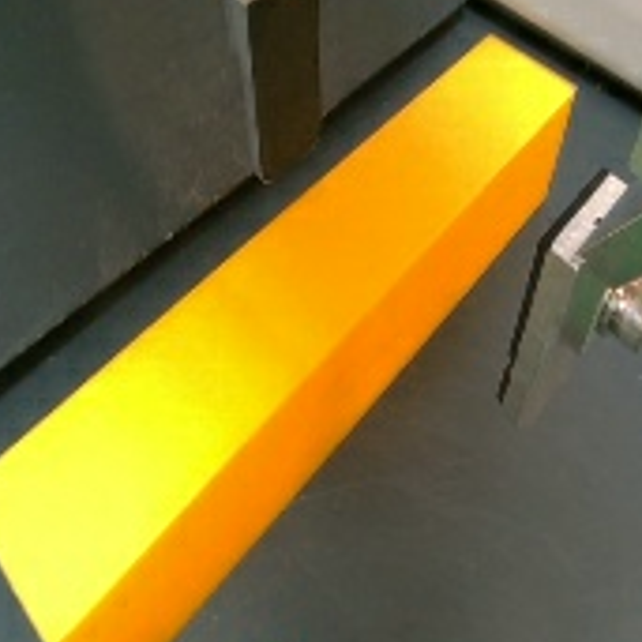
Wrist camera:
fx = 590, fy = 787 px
| distance from camera to pixel (137, 305) (meters) | 0.203 |
| sensor-to-pixel (279, 437) distance (meters) | 0.144 |
| lens-to-pixel (339, 54) distance (meters) | 0.248 |
| pixel (294, 474) to pixel (122, 381) straight line (meters) | 0.049 |
| estimated depth of pixel (58, 516) (meters) | 0.125 |
| pixel (294, 474) distance from lens (meters) | 0.160 |
